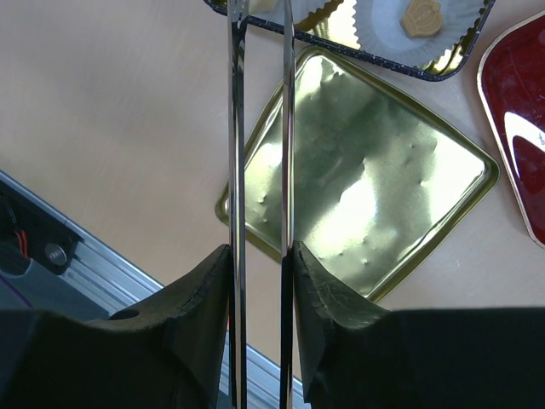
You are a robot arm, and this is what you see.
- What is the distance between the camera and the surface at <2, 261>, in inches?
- 17 inches, roughly.
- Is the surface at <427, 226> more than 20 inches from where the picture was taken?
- No.
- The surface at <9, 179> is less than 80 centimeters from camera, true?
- Yes.
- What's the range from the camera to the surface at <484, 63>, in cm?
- About 22 centimeters from the camera.
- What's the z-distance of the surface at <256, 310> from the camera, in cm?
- Close to 36 centimeters.
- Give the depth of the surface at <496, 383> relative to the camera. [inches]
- Estimated at 1 inch.
